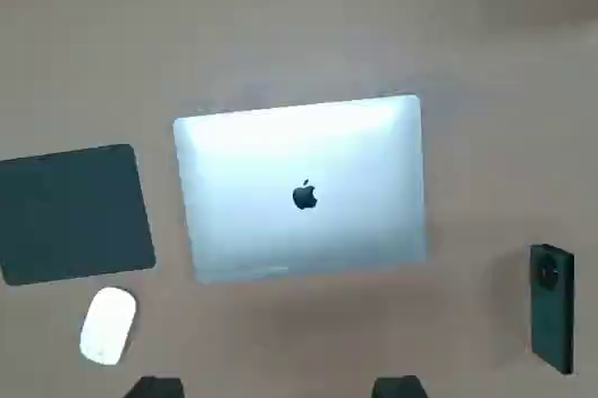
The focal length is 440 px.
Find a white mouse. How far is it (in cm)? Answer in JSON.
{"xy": [114, 306], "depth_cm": 58.2}
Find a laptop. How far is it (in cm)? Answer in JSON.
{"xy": [297, 189], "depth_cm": 56.0}
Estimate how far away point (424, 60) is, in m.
0.54
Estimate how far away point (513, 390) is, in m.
0.63
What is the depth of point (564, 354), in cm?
54.5
